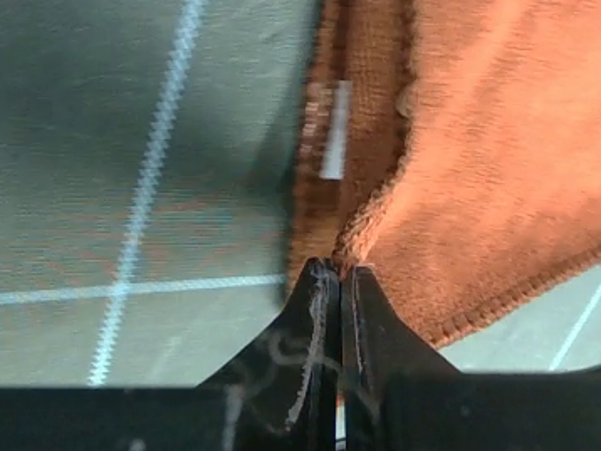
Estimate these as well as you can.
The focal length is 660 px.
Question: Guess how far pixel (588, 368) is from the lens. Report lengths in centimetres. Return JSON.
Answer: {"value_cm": 32.0}

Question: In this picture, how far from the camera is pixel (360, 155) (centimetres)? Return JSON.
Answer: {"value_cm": 14.5}

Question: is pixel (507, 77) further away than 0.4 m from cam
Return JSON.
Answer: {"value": false}

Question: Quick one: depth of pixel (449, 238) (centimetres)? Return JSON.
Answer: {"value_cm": 18.0}

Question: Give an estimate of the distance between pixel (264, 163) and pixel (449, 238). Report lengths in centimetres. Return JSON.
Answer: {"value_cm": 6.4}

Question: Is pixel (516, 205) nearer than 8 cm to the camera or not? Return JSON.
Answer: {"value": false}

